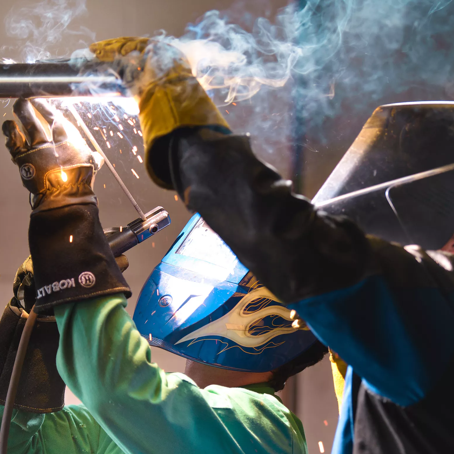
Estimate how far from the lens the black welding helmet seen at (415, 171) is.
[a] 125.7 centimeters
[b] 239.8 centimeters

a

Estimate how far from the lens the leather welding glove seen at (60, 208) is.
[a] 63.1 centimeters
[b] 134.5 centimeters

b

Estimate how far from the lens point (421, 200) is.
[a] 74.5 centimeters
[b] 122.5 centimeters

b

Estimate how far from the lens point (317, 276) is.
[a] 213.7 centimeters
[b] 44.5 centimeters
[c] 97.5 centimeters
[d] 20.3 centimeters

c

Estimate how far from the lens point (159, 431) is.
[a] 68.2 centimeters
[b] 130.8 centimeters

b

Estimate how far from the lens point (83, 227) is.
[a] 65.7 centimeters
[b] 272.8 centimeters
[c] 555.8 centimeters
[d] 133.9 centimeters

d

